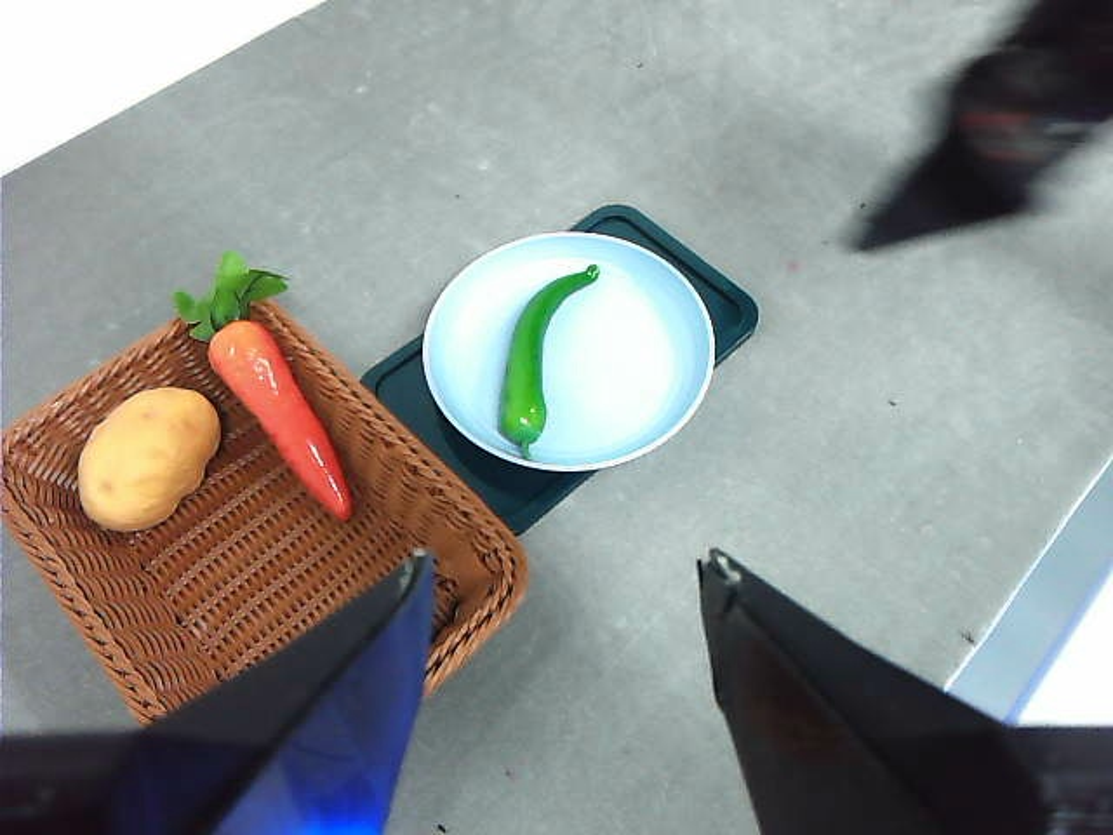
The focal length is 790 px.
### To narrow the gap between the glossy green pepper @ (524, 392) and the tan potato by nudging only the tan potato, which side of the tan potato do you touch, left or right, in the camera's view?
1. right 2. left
2

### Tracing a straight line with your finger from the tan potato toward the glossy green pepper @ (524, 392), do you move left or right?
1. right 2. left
1

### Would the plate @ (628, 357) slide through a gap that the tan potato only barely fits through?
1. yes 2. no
2

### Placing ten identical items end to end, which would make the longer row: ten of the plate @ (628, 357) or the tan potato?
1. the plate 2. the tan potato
1

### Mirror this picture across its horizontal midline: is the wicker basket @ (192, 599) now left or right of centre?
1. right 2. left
2

